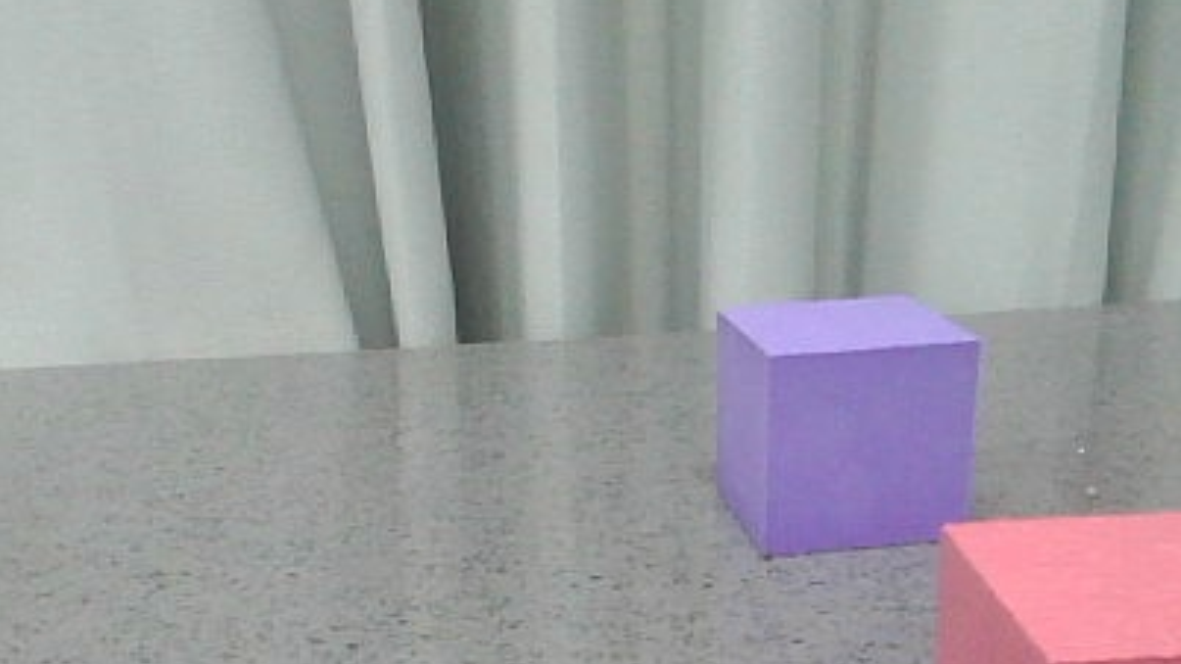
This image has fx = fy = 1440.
Q1. Can you estimate how wide the purple cube @ (844,395) actually is, in centimeters? Number only.
A1. 7.8

Q2. camera to the purple cube @ (844,395) distance pls
(in centimeters) Number only.
A2. 39.6

